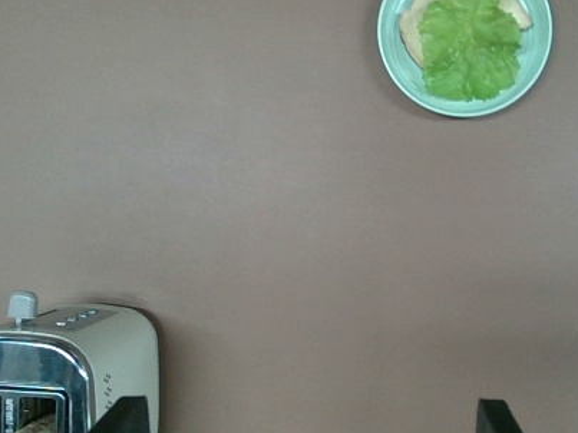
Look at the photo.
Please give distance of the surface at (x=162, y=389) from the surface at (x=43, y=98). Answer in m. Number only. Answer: 0.384
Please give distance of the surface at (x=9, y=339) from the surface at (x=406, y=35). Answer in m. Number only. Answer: 0.514
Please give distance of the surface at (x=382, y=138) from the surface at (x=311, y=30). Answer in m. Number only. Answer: 0.152
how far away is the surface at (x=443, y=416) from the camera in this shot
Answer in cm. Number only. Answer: 64.8
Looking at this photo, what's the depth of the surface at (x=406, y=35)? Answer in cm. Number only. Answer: 62.4
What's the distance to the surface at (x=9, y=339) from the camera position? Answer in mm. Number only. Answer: 541
